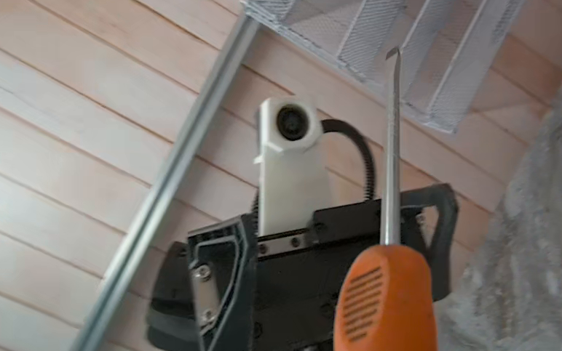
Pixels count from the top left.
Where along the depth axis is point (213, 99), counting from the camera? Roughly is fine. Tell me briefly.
Its depth is about 27 in.
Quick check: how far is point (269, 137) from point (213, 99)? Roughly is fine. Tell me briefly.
Estimated: 16 in.
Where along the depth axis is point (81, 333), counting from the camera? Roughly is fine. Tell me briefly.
Looks like 29 in.
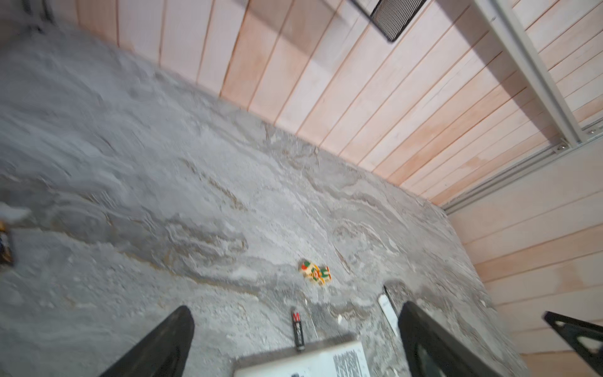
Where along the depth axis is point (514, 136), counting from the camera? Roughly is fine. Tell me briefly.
Its depth is about 24 in.
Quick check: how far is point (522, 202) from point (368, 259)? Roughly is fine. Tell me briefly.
Estimated: 26 in.
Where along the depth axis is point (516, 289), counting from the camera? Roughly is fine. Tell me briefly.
Looks like 25 in.
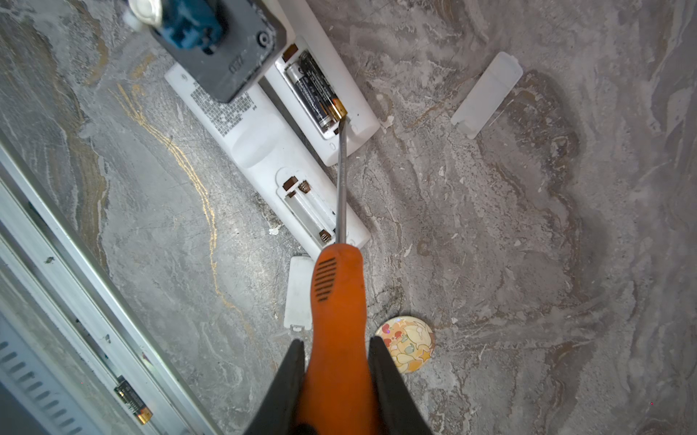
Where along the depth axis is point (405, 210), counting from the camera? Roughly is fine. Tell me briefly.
Its depth is about 8 in.
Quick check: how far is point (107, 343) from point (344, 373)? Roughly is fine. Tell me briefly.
Estimated: 10 in.
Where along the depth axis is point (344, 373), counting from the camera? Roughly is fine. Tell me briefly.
Looks like 3 in.
